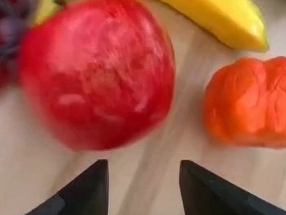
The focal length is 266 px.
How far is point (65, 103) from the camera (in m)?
0.11
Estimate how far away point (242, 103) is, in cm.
15.6
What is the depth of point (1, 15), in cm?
13.1
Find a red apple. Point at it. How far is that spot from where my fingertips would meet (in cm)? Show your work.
Where the fingertips would meet: at (144, 173), depth ≈ 11.0 cm
Red apple: at (97, 70), depth ≈ 10.6 cm
Ahead = object depth − fingertip depth = 10.6 − 11.0 = -0.4 cm
Right of the fingertips ≈ -1.9 cm
Down from the fingertips ≈ -4.2 cm
Straight-line distance = √(ahead² + right² + down²) = √((-0.4)² + (-1.9)² + (-4.2)²) = 4.6 cm
